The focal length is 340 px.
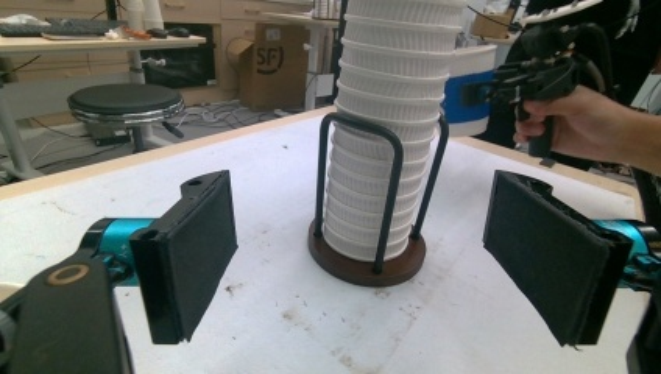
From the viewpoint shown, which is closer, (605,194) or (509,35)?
(605,194)

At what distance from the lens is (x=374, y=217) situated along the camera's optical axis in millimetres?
257

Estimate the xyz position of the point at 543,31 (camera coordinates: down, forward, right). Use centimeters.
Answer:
(-16.4, 35.4, 22.4)

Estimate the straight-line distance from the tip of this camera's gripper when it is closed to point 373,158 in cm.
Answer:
12.7

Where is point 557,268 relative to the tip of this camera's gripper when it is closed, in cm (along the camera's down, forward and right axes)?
(1.1, -3.8, 4.1)

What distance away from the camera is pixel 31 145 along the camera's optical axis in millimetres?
1791

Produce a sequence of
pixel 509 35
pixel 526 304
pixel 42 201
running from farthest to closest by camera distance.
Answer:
pixel 509 35 → pixel 42 201 → pixel 526 304

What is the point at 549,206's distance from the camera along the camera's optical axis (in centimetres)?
7.9

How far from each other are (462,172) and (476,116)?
116mm

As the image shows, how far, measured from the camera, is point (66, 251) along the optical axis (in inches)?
10.73

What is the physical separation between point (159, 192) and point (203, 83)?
260.5 centimetres

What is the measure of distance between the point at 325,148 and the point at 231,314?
138 millimetres

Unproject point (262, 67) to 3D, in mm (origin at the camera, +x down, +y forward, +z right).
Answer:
(-902, 2557, -515)

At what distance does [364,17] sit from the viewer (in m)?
0.205

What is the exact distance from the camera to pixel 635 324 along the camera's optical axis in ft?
0.859

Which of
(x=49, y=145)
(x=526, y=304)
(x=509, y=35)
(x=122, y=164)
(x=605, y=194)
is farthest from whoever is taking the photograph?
(x=509, y=35)

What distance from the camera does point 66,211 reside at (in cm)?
32.0

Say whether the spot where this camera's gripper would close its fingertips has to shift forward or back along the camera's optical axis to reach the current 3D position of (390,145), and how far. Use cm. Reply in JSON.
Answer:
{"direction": "forward", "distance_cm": 11.6}

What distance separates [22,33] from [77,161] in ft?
2.329

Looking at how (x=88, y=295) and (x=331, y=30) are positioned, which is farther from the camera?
(x=331, y=30)

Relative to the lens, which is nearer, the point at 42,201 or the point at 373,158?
the point at 373,158

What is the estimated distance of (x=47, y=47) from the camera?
1084 mm

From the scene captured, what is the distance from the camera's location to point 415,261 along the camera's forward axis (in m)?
0.288

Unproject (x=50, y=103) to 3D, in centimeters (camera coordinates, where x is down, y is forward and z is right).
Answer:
(-37.2, 149.8, -125.1)

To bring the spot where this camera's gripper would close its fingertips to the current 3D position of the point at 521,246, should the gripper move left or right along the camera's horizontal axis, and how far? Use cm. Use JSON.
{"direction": "right", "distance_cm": 4.1}

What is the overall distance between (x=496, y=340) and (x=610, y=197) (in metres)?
0.373

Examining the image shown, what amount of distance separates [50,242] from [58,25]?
1437mm
